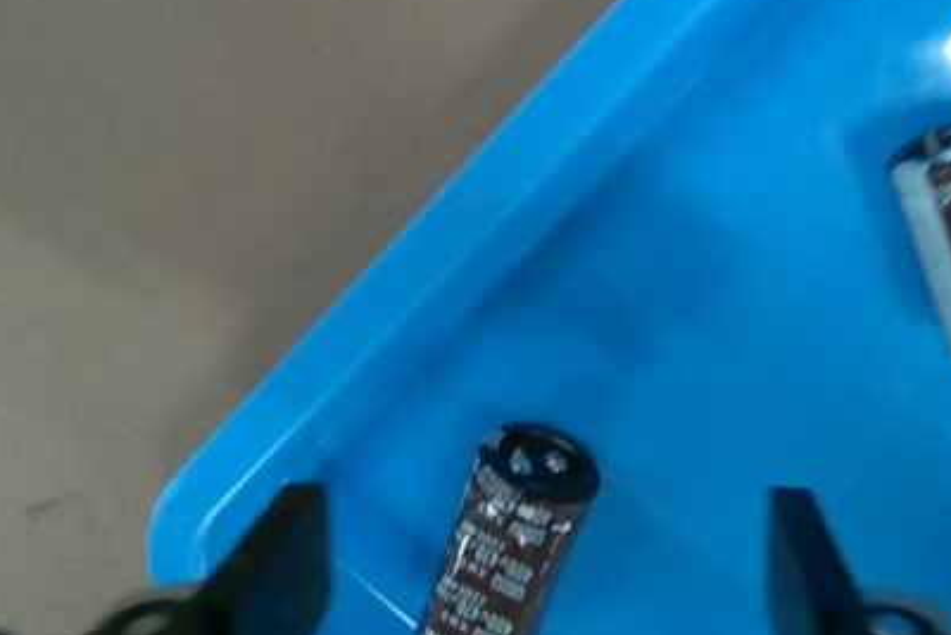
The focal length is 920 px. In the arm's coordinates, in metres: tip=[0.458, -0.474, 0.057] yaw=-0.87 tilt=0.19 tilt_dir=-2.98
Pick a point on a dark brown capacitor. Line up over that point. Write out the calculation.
Dark brown capacitor: pixel (531, 488)
Spot straight below the gripper: (586, 396)
Offset right in the picture ≈ -0.010 m
Offset up in the picture ≈ -0.012 m
Picture right, in the arm's axes = (cos(yaw), sin(yaw)) = (cos(-0.87), sin(-0.87)) = (0.645, -0.764)
Picture up, in the arm's axes = (-sin(yaw), cos(yaw)) = (0.764, 0.645)
Move = offset right × picture right + offset up × picture up = -0.010 × (0.645, -0.764) + (-0.012) × (0.764, 0.645) = (-0.016, 0.000) m
New position = tip + move = (0.458, -0.474) + (-0.016, 0.000) = (0.442, -0.474) m
Length of the move = √((-0.016)² + 0.000²) = 0.016 m
Lined up before the move (within 0.02 m)? 0.016 < 0.02, so yes
